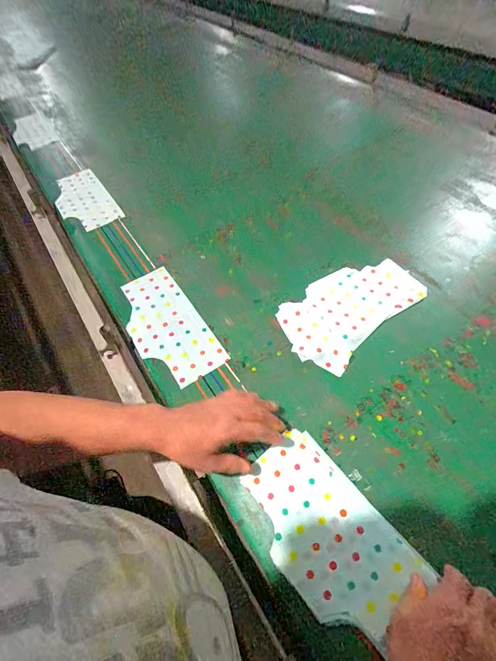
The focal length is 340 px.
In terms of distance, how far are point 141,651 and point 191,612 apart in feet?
0.227

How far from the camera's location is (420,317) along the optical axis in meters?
0.646

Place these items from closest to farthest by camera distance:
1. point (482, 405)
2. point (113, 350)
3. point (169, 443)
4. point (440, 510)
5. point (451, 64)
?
point (169, 443) < point (440, 510) < point (482, 405) < point (113, 350) < point (451, 64)

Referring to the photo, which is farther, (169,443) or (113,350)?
(113,350)

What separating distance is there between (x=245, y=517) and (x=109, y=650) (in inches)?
10.76

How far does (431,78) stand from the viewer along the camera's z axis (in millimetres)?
1418

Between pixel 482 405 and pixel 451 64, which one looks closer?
pixel 482 405

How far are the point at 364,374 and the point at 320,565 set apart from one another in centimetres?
29.4

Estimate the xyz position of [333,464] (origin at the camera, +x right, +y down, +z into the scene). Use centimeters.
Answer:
(12.8, 19.9, 50.1)

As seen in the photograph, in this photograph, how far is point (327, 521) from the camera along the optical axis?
457 millimetres

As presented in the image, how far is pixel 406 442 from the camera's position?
0.516 meters

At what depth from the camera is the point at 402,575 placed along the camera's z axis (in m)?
0.422

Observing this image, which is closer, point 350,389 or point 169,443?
point 169,443

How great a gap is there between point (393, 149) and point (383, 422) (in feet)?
2.973

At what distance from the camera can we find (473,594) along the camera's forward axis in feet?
1.190

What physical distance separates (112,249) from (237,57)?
6.926 feet

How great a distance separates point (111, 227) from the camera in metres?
0.873

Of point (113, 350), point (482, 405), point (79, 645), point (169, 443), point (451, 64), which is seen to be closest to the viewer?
point (79, 645)

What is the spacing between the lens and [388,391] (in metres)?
0.566

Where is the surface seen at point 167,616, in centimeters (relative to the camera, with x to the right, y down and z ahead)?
(-6.6, 23.3, 27.4)

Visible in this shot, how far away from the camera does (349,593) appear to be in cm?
41.4

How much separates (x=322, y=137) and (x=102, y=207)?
76.7 cm

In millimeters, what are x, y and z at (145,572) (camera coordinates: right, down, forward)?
(-90, 211, 293)
